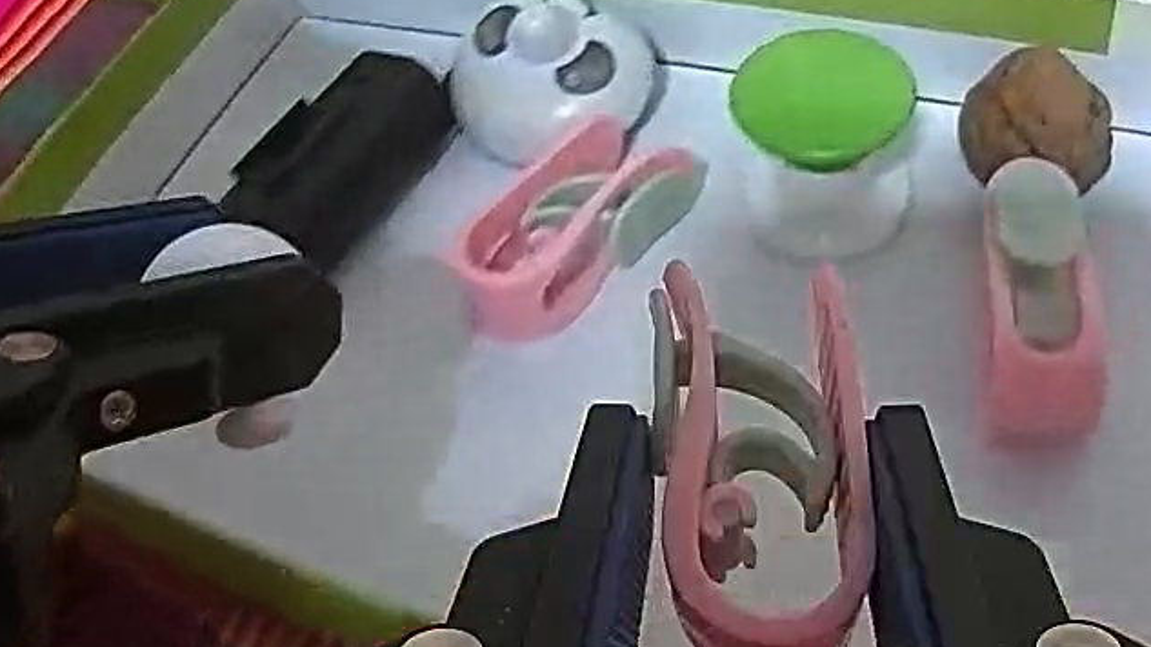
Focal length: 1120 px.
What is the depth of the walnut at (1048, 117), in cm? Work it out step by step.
Actual span ≈ 2.8 cm
Edge pixels: (961, 109), (1113, 123)
Span in the image = √((1113 - 961)² + (123 - 109)²) = 153 px
Distance from the camera = focal length · actual span / span in the image = 1120 · 2.8 / 153 = 20.5 cm
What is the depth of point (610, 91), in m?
0.225
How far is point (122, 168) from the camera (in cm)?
22.3
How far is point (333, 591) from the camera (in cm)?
13.3
